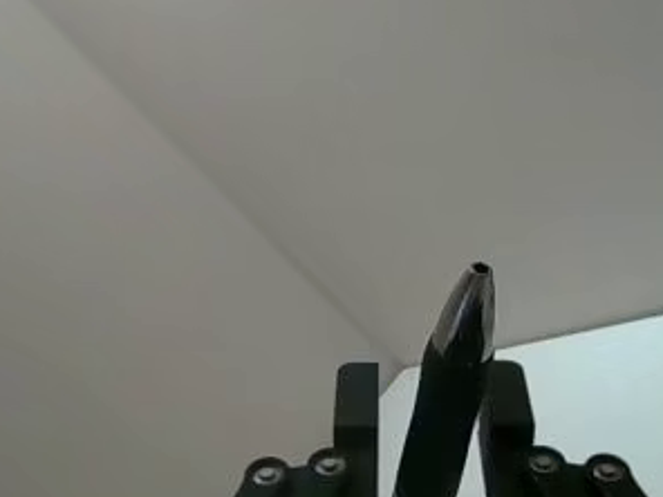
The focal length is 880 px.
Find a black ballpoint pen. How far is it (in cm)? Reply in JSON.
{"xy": [462, 341], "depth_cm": 14.8}
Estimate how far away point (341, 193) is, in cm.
79.0
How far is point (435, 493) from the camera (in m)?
0.162
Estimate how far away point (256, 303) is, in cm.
94.3
